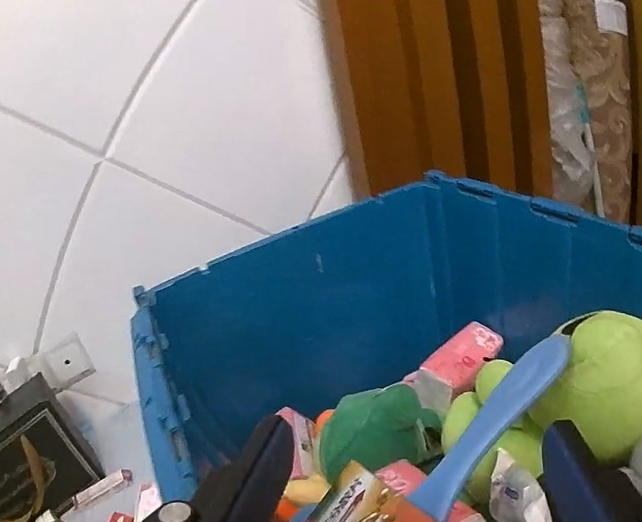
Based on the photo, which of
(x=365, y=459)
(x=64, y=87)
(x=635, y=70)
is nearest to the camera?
(x=365, y=459)

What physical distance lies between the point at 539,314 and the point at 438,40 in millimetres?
538

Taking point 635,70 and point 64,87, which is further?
point 635,70

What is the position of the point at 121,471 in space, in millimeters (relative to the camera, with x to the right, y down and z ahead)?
(-331, 312, 601)

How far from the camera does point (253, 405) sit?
538mm

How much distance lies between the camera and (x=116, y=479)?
0.587 meters

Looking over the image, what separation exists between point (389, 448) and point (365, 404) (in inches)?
1.69

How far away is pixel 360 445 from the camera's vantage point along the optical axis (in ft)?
1.111

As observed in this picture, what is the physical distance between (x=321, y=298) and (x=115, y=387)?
499 mm

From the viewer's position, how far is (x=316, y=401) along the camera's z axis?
1.890 feet

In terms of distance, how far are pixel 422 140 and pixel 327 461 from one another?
62.2 centimetres

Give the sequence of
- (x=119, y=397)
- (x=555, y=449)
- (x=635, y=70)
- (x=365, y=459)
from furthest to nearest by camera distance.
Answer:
1. (x=635, y=70)
2. (x=119, y=397)
3. (x=365, y=459)
4. (x=555, y=449)

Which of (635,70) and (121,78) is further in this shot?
(635,70)

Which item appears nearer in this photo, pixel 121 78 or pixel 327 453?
pixel 327 453

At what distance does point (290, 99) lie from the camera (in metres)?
0.795

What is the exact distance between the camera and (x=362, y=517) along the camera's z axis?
214 mm

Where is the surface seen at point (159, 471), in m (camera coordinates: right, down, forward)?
(-0.099, 0.116, 0.227)

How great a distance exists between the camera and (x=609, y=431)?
7.83 inches

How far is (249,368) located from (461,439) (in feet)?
1.115

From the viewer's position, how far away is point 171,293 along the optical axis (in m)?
0.470

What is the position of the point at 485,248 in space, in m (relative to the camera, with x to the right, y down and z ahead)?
(0.189, -0.016, 0.493)

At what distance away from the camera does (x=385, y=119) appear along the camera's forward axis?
76.4 centimetres

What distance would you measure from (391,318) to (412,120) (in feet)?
1.273
